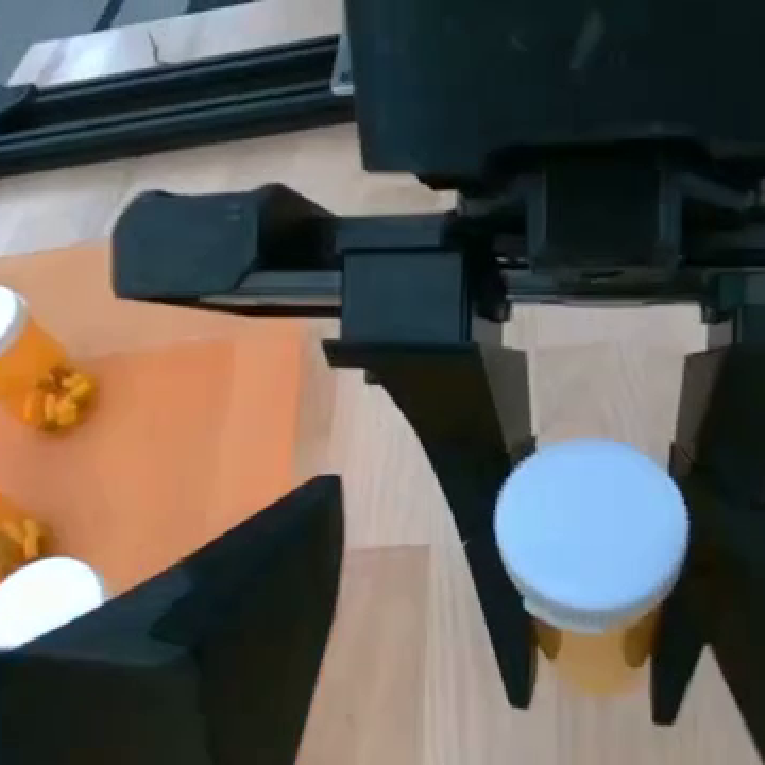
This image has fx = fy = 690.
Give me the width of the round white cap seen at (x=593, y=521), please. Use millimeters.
25 millimeters
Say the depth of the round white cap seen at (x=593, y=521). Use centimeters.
9.4 centimeters
